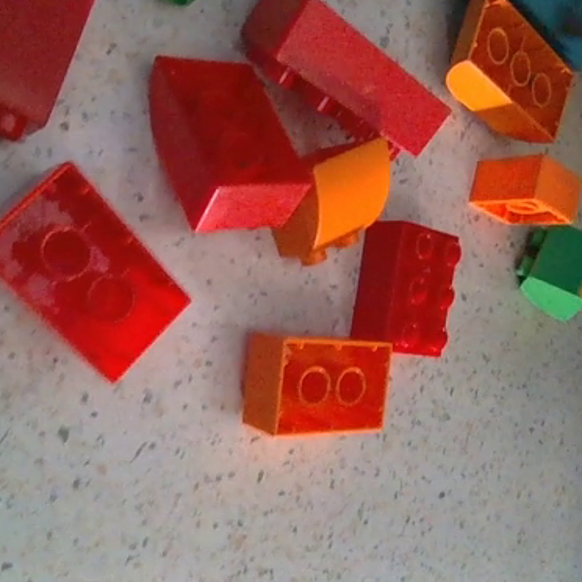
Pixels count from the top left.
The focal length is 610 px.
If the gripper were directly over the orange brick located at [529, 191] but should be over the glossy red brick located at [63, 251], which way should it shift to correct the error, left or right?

Left.

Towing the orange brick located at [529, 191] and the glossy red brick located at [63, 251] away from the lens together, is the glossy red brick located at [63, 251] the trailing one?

Yes.

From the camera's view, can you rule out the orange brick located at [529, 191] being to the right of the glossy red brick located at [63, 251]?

No.

